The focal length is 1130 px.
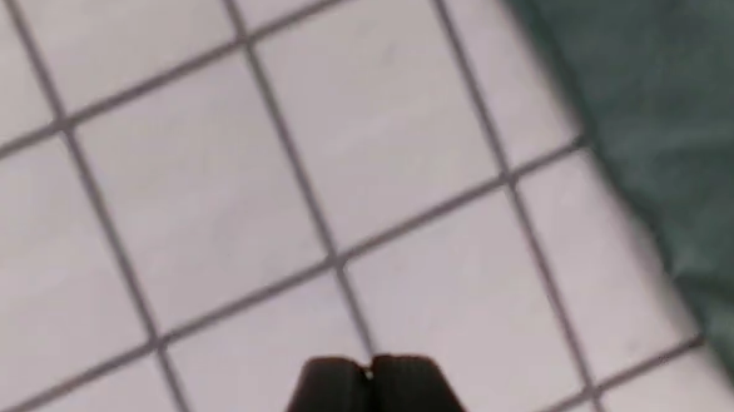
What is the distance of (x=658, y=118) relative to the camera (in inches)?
9.55

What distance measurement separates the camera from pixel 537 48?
0.795ft

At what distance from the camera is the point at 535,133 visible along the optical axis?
0.813 ft

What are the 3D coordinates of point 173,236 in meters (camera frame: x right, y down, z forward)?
(-0.041, 0.006, 0.242)

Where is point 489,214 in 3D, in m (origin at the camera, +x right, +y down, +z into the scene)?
(0.027, 0.002, 0.251)

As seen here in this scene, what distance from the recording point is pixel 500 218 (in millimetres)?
252

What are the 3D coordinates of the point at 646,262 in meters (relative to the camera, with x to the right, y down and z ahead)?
(0.062, 0.012, 0.255)

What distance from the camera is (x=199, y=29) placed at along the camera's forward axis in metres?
0.238

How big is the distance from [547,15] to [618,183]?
39 mm

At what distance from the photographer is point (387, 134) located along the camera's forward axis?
0.246m

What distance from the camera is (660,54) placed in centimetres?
24.3

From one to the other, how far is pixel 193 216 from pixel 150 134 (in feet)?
0.064

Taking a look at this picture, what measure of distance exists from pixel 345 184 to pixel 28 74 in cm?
7.1

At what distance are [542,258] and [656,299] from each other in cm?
2.8

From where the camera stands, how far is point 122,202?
0.239 meters

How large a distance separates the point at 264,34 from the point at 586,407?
11.0 centimetres

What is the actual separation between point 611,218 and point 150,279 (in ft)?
0.331

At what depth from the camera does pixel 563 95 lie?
0.246 m
